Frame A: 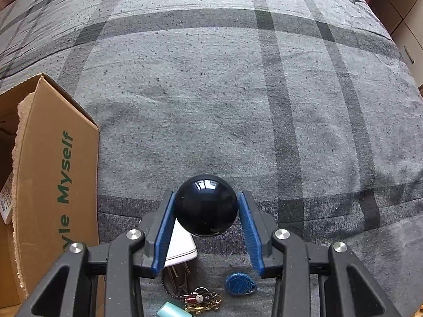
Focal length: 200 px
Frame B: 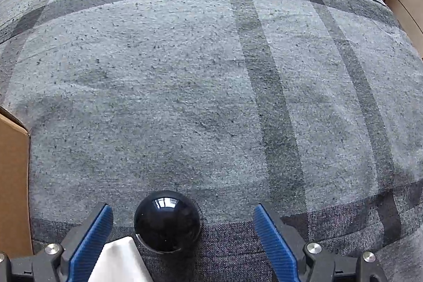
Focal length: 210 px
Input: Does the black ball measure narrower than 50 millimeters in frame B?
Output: yep
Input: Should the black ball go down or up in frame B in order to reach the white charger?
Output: down
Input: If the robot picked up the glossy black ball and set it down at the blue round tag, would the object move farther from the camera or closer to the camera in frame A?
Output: farther
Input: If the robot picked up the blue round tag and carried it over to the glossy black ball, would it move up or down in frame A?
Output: up
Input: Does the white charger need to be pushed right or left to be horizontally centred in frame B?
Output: right
